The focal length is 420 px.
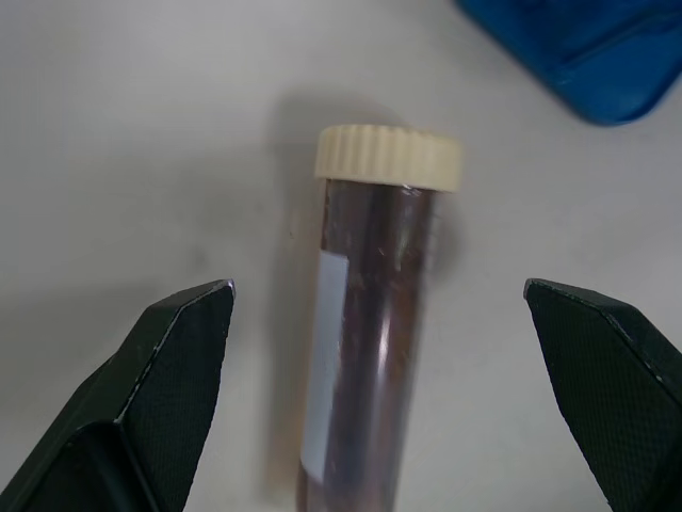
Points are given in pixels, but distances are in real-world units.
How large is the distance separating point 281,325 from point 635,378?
0.088 m

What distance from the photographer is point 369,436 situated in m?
0.111

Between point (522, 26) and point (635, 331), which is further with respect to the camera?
point (522, 26)

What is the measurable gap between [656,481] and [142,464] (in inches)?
2.95

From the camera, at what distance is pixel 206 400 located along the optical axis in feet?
0.270

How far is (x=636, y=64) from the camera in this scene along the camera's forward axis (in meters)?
0.119

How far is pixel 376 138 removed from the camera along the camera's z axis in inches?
3.85

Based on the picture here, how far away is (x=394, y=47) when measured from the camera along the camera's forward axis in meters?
0.118

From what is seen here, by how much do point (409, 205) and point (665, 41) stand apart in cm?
9.1

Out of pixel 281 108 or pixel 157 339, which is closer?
pixel 157 339

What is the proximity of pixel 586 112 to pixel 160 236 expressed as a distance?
0.129 m

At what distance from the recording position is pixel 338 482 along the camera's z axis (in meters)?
0.112

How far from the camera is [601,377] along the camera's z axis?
0.239ft

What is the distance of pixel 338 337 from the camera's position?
0.108m

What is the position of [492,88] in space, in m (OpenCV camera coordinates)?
(0.044, -0.049, 0.122)

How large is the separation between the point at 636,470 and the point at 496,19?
4.41 inches

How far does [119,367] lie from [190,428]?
0.018 metres

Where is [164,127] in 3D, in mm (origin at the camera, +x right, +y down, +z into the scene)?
(-48, -35, 114)

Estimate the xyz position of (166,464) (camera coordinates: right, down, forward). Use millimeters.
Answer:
(-27, 33, 66)

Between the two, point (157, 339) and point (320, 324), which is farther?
point (320, 324)

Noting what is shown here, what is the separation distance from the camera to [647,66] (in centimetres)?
11.9
